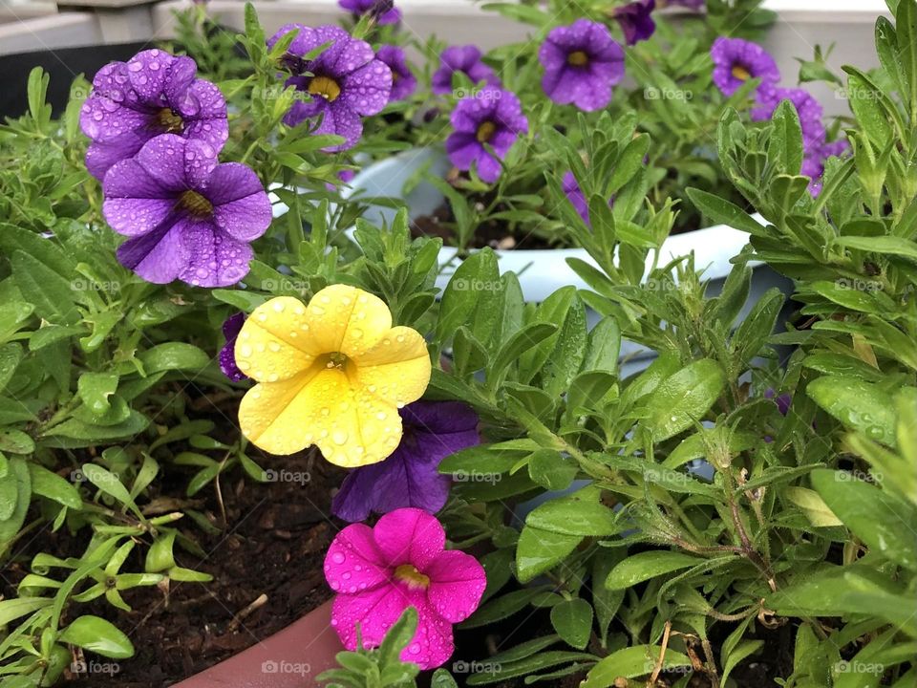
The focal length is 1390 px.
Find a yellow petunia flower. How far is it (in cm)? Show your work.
Location: (329, 375)
Opposite edges: (239, 367), (428, 380)
Size in the image = √((428 - 239)² + (380 - 367)²) = 189 px
Actual size ≈ 3.0 cm
Distance from the camera = focal length · actual size / size in the image = 1390 · 3.0 / 189 = 22.1 cm
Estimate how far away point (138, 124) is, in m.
0.257
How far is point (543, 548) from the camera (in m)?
0.227
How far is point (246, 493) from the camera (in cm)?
28.9
